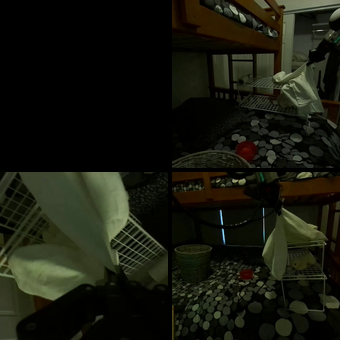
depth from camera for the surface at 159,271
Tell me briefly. 58.8 cm, roughly.
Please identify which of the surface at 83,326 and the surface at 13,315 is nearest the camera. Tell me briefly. I'd say the surface at 83,326.
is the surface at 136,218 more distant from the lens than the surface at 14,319 no
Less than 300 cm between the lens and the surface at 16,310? yes
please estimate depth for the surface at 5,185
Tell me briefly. 39.6 cm.
